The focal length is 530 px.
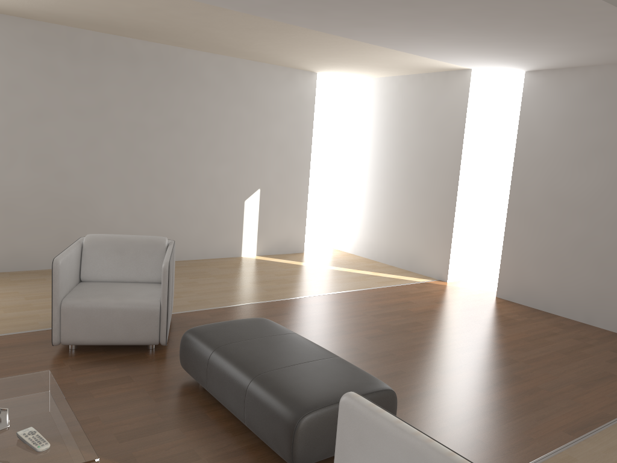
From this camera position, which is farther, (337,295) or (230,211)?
(230,211)

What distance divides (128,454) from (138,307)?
130 centimetres

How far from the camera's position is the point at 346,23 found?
4.25m

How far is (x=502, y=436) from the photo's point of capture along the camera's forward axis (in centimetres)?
297

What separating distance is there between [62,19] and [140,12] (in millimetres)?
1085

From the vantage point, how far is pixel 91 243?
13.7ft

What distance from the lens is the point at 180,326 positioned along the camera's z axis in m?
4.36

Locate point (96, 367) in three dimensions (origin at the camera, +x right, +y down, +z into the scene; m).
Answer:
(-1.38, 0.88, 3.47)

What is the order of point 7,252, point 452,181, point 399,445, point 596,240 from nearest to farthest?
point 399,445
point 596,240
point 7,252
point 452,181

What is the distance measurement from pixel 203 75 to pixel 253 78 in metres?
0.72

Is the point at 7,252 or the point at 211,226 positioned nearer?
the point at 7,252

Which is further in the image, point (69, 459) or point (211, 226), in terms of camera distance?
point (211, 226)

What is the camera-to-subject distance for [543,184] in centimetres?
563

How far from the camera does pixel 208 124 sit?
264 inches

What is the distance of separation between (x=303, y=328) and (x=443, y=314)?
1.54m

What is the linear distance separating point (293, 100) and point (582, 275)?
13.9ft

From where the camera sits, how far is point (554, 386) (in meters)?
3.72

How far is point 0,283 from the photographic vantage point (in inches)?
205

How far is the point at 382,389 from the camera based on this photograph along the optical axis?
271 centimetres

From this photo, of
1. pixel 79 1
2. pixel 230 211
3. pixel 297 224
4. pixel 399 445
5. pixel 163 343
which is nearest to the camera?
pixel 399 445

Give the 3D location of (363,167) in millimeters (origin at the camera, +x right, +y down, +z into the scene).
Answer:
(811, -944, 7863)

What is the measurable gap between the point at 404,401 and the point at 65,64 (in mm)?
4826

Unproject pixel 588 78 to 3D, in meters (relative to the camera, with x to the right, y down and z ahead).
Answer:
(2.74, -1.49, 5.23)
